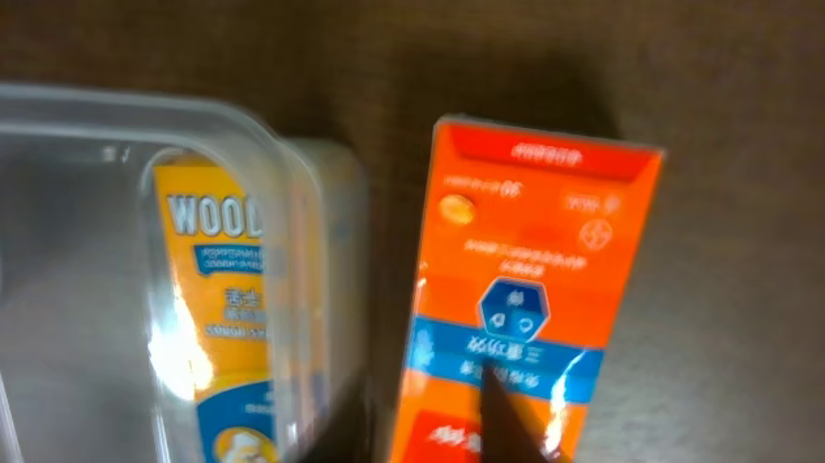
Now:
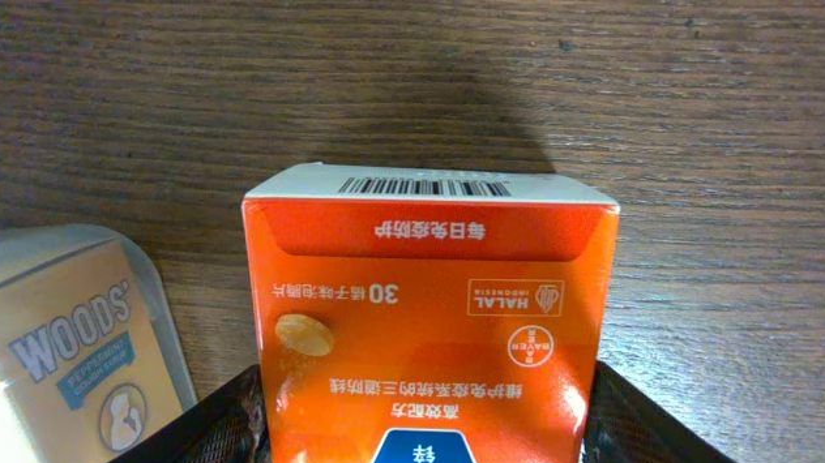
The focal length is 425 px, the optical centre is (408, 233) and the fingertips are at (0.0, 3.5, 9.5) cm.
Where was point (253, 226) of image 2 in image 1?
[440, 138]
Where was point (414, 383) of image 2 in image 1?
[519, 249]
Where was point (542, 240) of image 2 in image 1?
[613, 167]
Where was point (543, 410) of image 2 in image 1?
[598, 277]
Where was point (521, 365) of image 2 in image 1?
[588, 245]
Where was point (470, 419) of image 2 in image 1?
[550, 277]
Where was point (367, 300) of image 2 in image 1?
[500, 192]
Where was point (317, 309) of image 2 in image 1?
[469, 194]
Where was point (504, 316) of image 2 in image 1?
[583, 211]
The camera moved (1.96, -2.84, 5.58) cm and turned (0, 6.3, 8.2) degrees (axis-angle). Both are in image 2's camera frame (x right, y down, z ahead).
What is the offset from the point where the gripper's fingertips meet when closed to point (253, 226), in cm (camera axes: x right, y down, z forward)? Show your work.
Same point in image 1: (440, 138)
Lens distortion: small
Without the rotation = (440, 138) rotated by (0, -6.3, -8.2) degrees = (379, 138)
Shift in x = 379 - 253 = 126 px
Pixels from centre = 379 - 408 = -29 px
Depth = (focal length × move right - pixels from centre × move ahead) / shift = (425 × 1.96 - (-29) × 5.58) / 126 = (833 - (-161.82)) / 126 = 994.82 / 126 = 7.9 cm
Right of the camera = (x - centre x) × depth / focal length = (253 - 408) × 7.9 / 425 = -2.9 cm
Down from the camera = (y - centre y) × depth / focal length = (226 - 233) × 7.9 / 425 = -0.1 cm
Offset = (right, down, depth) - fingertips = (-2.9, -0.1, 7.9) - (0.0, 3.5, 9.5) = (-2.9, -3.6, -1.6) cm
Would the fingertips close on that exact spot? no
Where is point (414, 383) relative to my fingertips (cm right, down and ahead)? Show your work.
Same point in image 1: (519, 249)
Lens distortion: small
Without the rotation = (519, 249) rotated by (0, -6.3, -8.2) degrees = (472, 236)
Shift in y = 236 - 383 = -147 px
Pixels from centre = 236 - 233 = 3 px
Depth = (focal length × move down - pixels from centre × move ahead) / shift = (425 × (-2.84) - 3 × 5.58) / (-147) = (-1207 - 16.74) / (-147) = -1223.74 / (-147) = 8.3 cm
Right of the camera = (x - centre x) × depth / focal length = (414 - 408) × 8.3 / 425 = 0.1 cm
Down from the camera = (y - centre y) × depth / focal length = (383 - 233) × 8.3 / 425 = 2.9 cm
Offset = (right, down, depth) - fingertips = (0.1, 2.9, 8.3) - (0.0, 3.5, 9.5) = (0.1, -0.6, -1.2) cm
Would the fingertips close on that exact spot? yes
